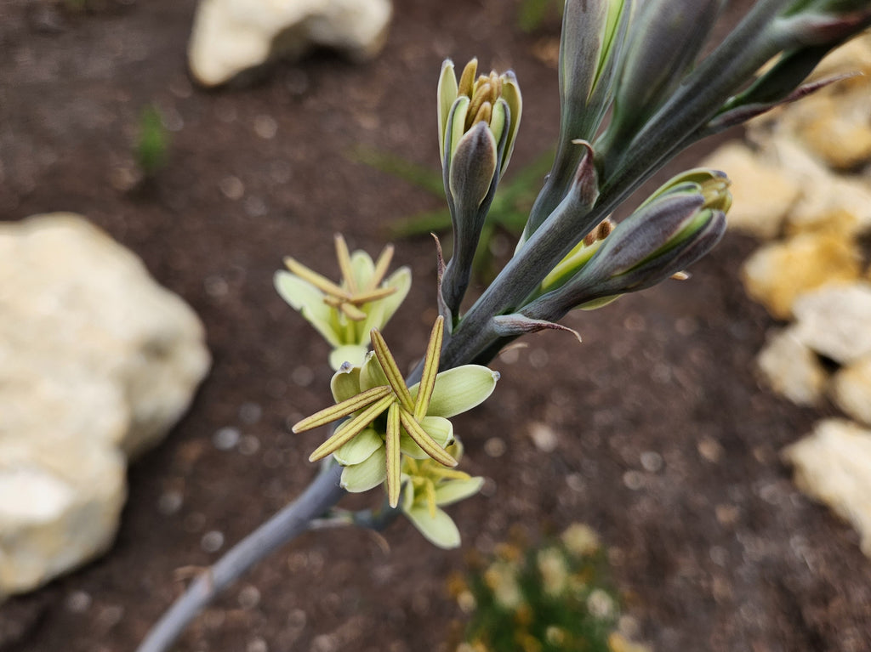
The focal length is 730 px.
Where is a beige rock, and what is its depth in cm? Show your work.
Pixel: (799, 268)
Opposite edges: (745, 287), (857, 248)
Span in the image = √((857 − 745)² + (287 − 248)²) = 119 px
Real span ≈ 8.0 cm
Depth = focal length × real span ÷ span in the image = 730 × 8.0 ÷ 119 = 49.1 cm
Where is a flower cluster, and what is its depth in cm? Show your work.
Pixel: (399, 422)
Opposite edges: (341, 477), (479, 365)
Span in the image = √((479 − 341)² + (477 − 365)²) = 178 px
Real span ≈ 4.2 cm
Depth = focal length × real span ÷ span in the image = 730 × 4.2 ÷ 178 = 17.2 cm
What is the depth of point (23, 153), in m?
0.473
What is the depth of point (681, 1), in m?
0.139
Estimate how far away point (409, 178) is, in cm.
52.5
